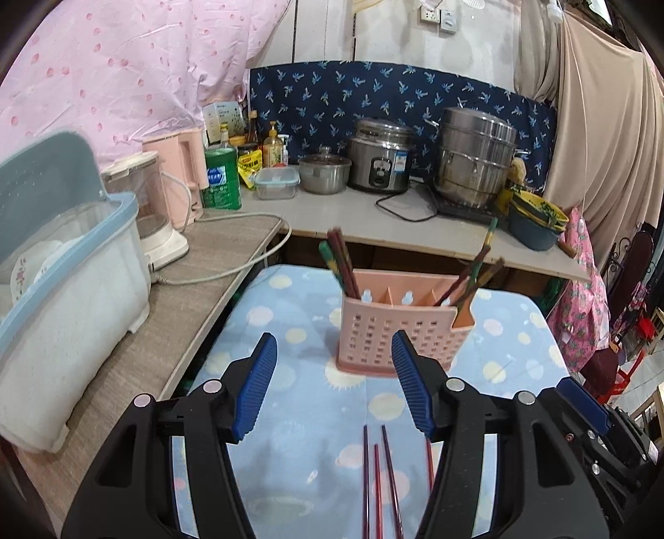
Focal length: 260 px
I want to know how far the spot at pixel (249, 297) is from the camera. I need it in cm. 48.5 centimetres.
I want to know how far the spot at pixel (461, 328) is from the camera. I need it in cm. 30.2 centimetres.
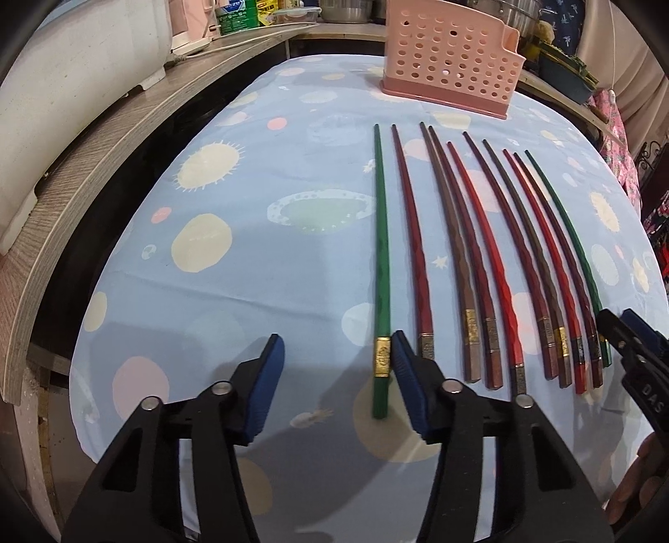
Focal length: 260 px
I want to know how far the spot at pixel (497, 364) is from the camera. I need it in cm. 11.3 centimetres.
I want to know how far the spot at pixel (538, 197) is from the camera. I need it in cm. 18.0 centimetres.
